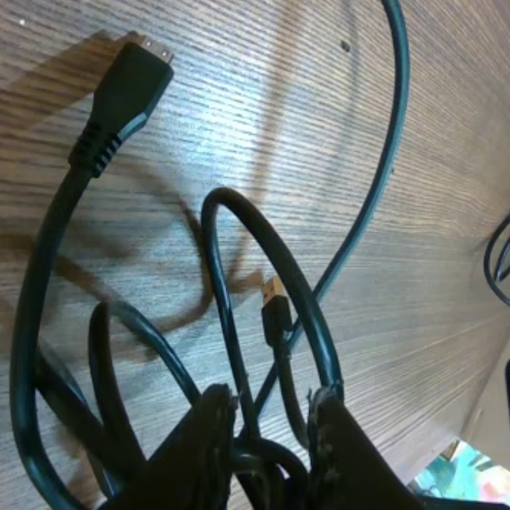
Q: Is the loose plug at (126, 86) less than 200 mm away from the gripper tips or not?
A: yep
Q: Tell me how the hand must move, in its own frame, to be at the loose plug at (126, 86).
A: 41 mm to the left, 49 mm up and 70 mm forward
